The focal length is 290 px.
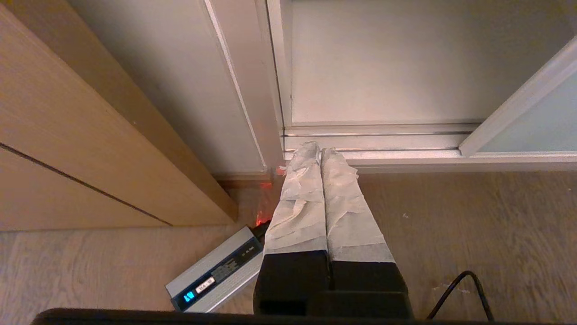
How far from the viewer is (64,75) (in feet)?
0.797

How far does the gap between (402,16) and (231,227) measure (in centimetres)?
72.2

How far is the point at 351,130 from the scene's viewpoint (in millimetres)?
681

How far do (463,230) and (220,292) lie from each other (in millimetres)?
539

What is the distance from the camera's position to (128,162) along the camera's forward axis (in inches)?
15.04

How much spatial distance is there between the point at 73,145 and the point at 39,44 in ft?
0.517

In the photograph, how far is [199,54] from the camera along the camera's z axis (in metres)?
0.369

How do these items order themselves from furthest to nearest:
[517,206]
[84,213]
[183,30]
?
1. [517,206]
2. [84,213]
3. [183,30]

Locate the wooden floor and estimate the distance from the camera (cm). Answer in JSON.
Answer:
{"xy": [473, 225], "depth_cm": 65.9}

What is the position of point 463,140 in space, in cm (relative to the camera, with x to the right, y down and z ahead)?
(40.8, -6.1, 68.3)

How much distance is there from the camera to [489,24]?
31.29 inches

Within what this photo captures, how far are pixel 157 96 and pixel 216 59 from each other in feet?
0.402

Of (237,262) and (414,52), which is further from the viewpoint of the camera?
(414,52)

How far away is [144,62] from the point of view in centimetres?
37.8

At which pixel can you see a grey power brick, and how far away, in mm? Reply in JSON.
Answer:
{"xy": [216, 275], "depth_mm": 567}

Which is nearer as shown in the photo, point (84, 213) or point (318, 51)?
point (84, 213)

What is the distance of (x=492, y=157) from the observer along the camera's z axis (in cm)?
70.2

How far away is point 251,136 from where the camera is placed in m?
0.554

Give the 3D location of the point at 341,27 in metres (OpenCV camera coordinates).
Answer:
(0.143, -0.375, 0.792)
